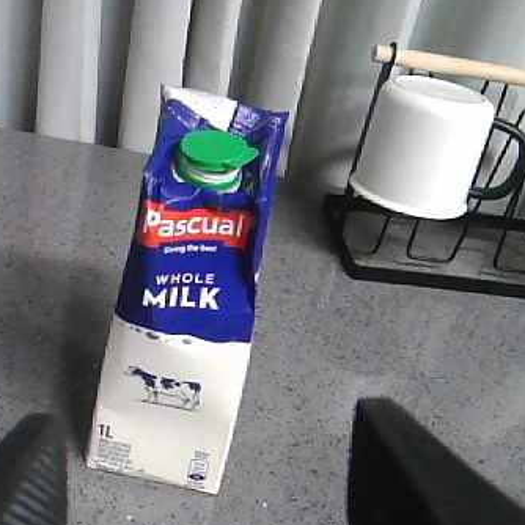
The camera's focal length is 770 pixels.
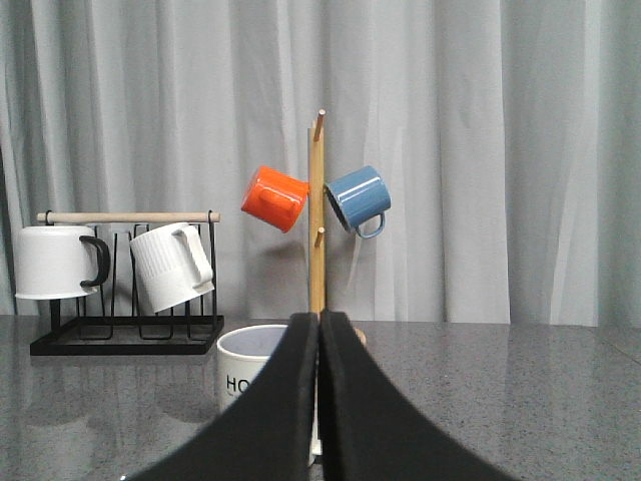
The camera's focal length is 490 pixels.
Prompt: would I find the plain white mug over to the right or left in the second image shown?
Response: left

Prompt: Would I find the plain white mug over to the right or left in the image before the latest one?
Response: right

